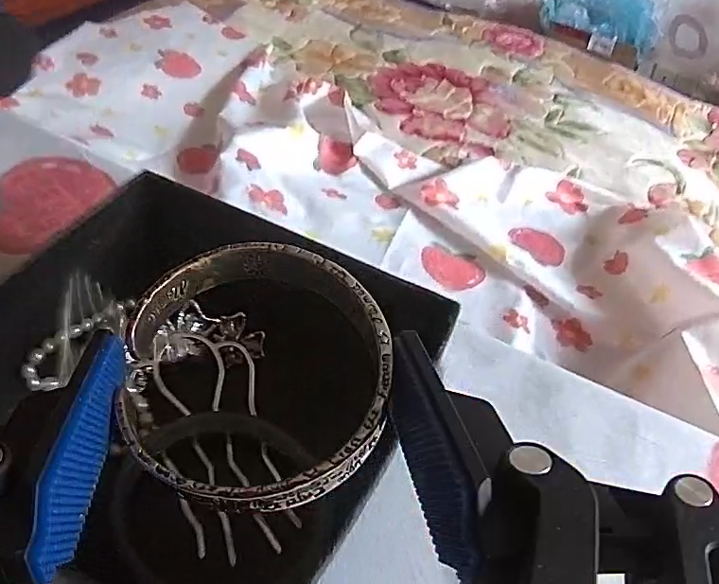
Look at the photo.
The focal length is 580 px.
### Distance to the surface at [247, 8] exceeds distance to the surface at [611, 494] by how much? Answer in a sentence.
Depth-wise, the surface at [247, 8] exceeds the surface at [611, 494] by 96.5 cm.

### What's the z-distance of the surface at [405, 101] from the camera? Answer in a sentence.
The distance between the camera and the surface at [405, 101] comes out to 93.6 cm.

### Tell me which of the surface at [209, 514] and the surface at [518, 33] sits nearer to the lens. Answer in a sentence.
When the surface at [209, 514] and the surface at [518, 33] are compared by distance to the camera, the closer is the surface at [209, 514].

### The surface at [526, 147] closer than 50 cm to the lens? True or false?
false

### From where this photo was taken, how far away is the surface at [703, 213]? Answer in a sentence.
The distance between the lens and the surface at [703, 213] is 84.9 cm.

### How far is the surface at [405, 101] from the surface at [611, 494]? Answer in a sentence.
The actual distance between the surface at [405, 101] and the surface at [611, 494] is close to 92.1 cm.

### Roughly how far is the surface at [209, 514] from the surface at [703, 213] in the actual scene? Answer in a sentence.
The direct distance between the surface at [209, 514] and the surface at [703, 213] works out to 93.7 cm.

